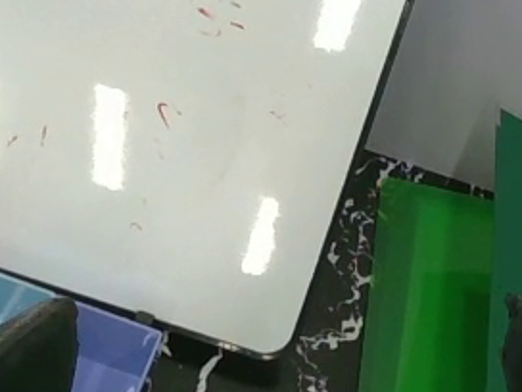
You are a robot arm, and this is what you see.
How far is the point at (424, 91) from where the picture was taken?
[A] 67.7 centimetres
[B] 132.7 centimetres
A
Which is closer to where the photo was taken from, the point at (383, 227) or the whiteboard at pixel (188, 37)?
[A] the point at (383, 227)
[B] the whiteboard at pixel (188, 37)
B
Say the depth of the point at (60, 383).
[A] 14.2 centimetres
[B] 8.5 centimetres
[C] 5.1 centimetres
A
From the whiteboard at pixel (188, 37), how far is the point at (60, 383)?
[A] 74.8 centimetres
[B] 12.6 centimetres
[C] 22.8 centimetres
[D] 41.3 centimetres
D
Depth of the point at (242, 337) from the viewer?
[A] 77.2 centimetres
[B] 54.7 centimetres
B
